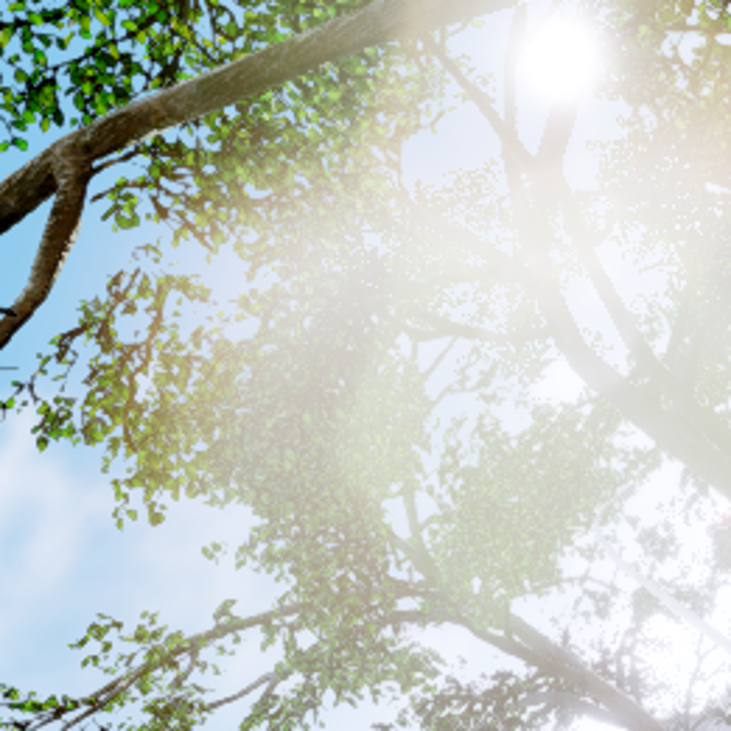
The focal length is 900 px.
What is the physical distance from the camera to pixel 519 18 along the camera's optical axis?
40.9ft

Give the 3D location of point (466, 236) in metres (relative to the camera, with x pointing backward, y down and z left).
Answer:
(-14.24, -2.12, -1.68)

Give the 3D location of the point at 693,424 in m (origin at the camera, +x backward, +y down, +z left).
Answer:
(-10.31, 0.69, -3.95)

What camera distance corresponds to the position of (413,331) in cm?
1318

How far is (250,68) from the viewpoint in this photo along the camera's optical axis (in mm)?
4384

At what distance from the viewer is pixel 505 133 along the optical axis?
319 inches

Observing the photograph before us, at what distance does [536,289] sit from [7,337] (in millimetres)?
9860

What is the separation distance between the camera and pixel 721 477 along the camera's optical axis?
10515 millimetres

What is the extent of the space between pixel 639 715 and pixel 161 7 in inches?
1103

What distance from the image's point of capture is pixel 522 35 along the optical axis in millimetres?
12538

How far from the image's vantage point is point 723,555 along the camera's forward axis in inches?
1328

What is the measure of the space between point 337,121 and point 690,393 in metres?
5.53

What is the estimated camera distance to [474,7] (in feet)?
13.7

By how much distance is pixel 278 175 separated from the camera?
9284mm

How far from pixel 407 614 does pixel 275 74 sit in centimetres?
2994

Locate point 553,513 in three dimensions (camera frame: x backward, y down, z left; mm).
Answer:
(-13705, 2204, -2941)
